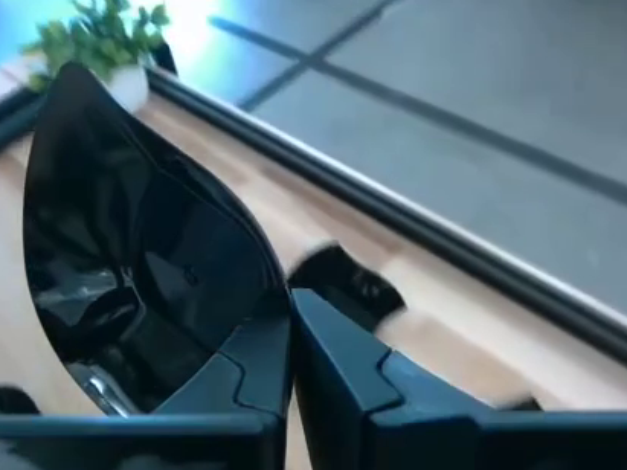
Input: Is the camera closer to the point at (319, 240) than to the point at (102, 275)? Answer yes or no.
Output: no
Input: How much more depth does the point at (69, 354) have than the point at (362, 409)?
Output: 78 mm
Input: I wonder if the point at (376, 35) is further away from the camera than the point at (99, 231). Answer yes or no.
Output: yes
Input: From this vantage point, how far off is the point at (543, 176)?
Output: 1711 mm
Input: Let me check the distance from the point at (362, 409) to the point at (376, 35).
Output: 2385 mm
